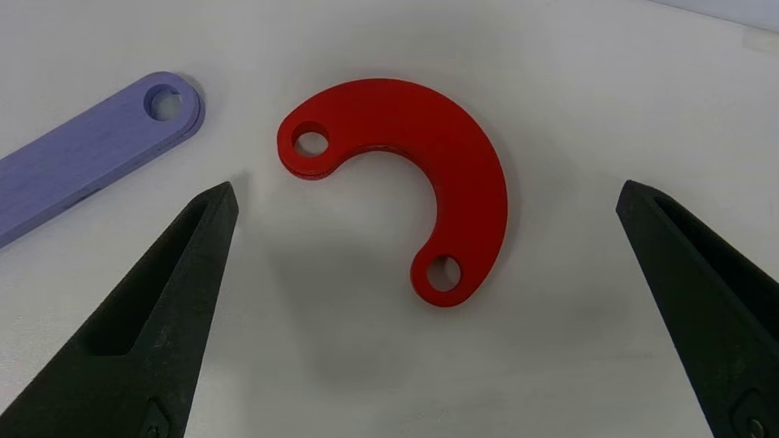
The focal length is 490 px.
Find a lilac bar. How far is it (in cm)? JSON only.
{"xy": [57, 171], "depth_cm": 13.0}
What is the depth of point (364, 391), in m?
0.133
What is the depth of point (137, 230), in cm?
13.7
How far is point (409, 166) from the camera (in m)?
0.142
